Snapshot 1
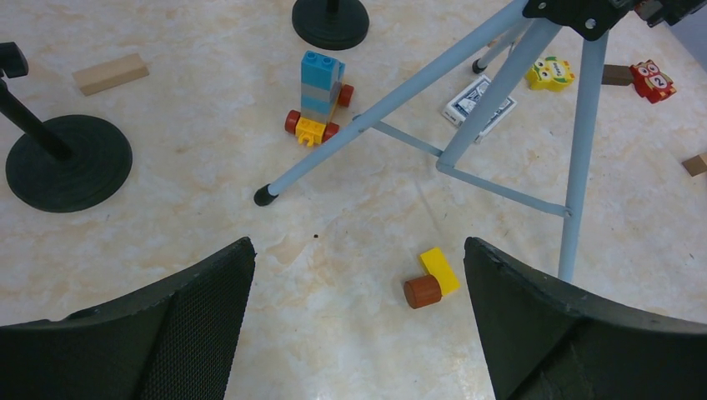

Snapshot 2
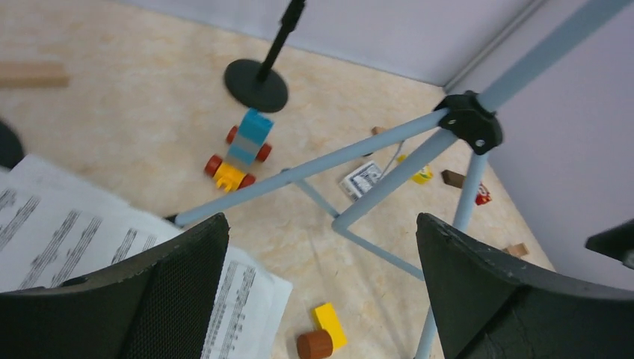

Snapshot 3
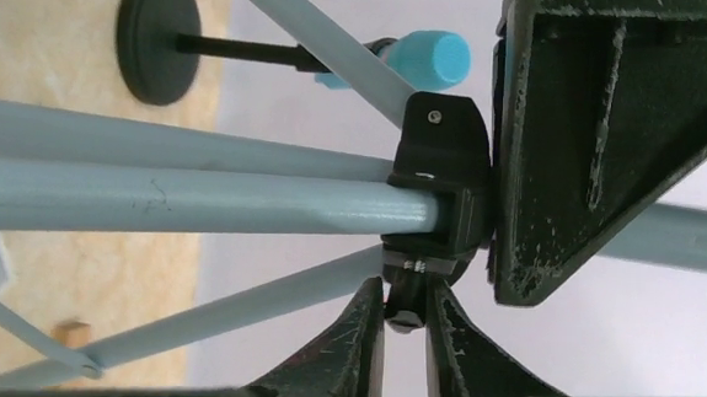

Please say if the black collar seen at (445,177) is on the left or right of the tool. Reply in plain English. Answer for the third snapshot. For the black collar seen at (445,177), it's right.
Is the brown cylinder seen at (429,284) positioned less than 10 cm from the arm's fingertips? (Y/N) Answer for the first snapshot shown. N
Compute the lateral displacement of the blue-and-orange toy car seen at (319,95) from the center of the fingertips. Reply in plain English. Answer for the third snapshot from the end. Looks like 4.3 cm left.
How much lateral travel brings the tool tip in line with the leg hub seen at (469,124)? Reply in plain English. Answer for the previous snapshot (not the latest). It comes to 12.0 cm right.
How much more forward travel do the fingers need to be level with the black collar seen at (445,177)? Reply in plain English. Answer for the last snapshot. 1.6 cm from the fingertips.
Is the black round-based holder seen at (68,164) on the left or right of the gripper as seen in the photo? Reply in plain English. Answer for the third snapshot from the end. Going by the photo, left.
